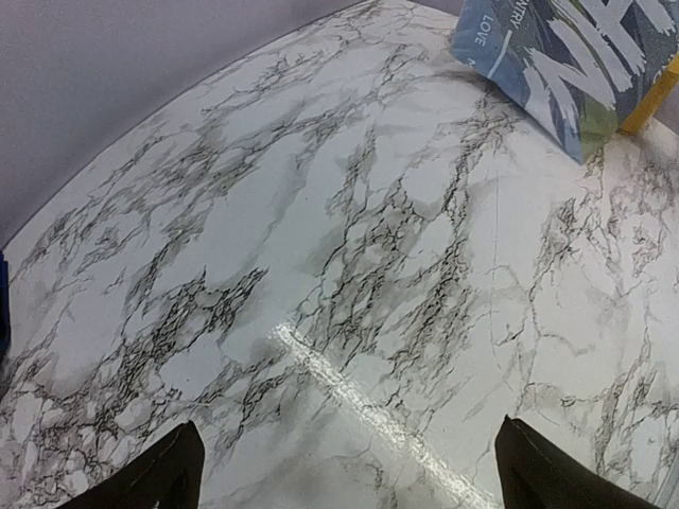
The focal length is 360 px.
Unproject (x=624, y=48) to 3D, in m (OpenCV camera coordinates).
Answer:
(0.287, -0.221, 0.246)

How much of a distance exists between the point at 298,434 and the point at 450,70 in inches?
18.14

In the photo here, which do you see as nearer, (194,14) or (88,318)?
(88,318)

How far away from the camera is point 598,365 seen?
0.23 metres

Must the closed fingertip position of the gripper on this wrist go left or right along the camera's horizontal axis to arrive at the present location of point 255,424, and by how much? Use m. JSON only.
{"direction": "left", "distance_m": 0.066}

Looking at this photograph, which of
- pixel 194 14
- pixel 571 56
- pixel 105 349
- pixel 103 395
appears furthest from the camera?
pixel 194 14

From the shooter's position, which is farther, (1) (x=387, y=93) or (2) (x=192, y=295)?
(1) (x=387, y=93)

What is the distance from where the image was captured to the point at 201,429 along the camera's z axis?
0.23 metres

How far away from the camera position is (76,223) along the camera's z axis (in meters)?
0.34

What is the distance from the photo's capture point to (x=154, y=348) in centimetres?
26.2

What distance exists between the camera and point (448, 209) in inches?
12.22

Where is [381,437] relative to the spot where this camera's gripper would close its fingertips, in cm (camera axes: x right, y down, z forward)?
(2.3, 6.6, 13.0)

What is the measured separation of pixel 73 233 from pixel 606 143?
65.0 cm

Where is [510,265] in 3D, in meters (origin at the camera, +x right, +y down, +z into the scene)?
(0.138, 0.003, 0.280)

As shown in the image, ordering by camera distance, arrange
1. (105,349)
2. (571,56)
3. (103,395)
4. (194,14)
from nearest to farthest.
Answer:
(103,395)
(105,349)
(571,56)
(194,14)

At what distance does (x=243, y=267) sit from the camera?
0.29 meters

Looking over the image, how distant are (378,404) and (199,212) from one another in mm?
239

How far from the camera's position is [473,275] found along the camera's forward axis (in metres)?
0.28

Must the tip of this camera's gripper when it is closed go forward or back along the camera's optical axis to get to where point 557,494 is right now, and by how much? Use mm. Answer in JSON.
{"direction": "back", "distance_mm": 35}

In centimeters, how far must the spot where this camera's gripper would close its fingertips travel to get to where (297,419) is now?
15.4

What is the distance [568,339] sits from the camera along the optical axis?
244 mm

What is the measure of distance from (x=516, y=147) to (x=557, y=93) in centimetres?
8.7

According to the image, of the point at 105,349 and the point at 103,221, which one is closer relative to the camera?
the point at 105,349

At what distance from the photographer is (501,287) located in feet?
0.89

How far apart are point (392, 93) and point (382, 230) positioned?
0.20 metres

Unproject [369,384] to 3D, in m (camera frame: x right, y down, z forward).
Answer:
(0.016, 0.086, 0.242)

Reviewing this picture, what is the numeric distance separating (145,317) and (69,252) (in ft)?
0.50
